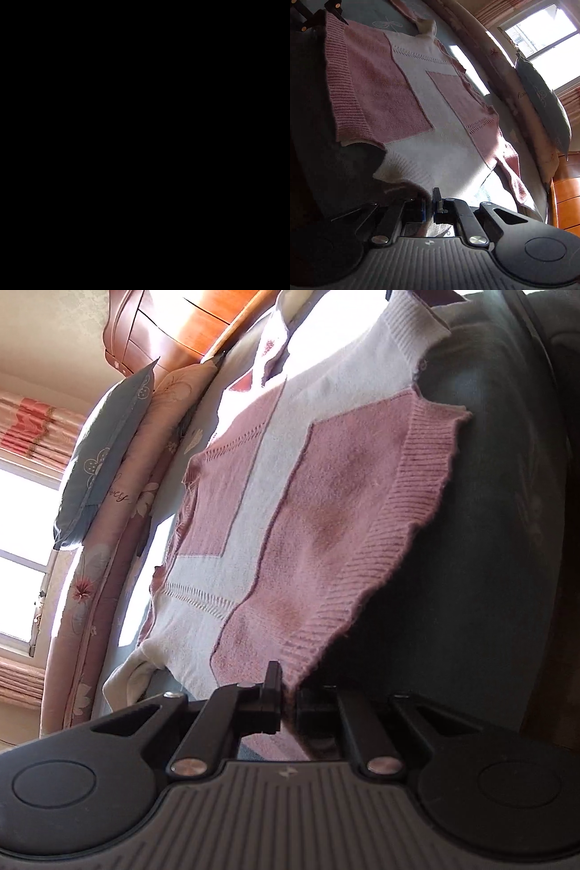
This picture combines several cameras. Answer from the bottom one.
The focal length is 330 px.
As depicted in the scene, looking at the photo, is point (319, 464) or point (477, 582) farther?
point (319, 464)

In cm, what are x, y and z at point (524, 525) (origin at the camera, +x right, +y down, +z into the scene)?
(11.1, -2.7, 12.8)

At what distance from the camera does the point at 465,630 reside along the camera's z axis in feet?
0.449

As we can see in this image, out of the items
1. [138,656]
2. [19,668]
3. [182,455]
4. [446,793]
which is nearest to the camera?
[446,793]

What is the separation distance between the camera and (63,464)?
1916 millimetres

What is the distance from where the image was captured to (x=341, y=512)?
225 millimetres

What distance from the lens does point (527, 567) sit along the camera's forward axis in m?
0.124

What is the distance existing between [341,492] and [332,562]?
0.202ft

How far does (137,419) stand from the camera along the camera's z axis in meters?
0.955

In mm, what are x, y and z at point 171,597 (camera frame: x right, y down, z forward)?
(-184, 26, 493)

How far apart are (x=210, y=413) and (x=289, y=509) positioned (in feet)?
2.079

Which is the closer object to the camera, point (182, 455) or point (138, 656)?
point (138, 656)

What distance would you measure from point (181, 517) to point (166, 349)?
1.114 m

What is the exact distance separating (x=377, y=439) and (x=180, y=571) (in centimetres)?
36.4

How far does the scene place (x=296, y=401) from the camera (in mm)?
351

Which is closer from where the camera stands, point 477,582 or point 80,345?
point 477,582

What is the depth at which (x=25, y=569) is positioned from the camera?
2061 millimetres

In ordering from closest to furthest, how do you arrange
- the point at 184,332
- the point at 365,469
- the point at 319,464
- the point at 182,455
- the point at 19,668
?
the point at 365,469
the point at 319,464
the point at 182,455
the point at 184,332
the point at 19,668

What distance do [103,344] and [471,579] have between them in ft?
6.618

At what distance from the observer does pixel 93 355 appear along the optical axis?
4.650ft

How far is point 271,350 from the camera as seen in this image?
51.7cm

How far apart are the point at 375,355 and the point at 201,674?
35.5cm

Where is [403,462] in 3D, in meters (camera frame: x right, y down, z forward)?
(0.067, -0.070, 0.181)
